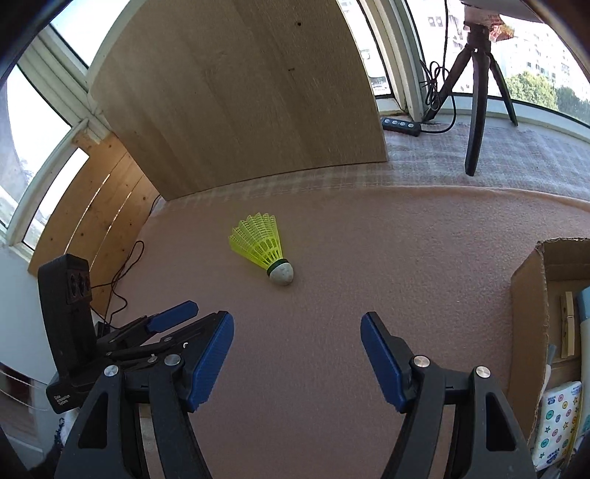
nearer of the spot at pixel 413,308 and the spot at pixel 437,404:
spot at pixel 437,404
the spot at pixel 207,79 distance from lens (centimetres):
24.1
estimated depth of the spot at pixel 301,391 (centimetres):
18.3
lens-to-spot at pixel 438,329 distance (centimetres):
15.6
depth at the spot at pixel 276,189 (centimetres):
34.3
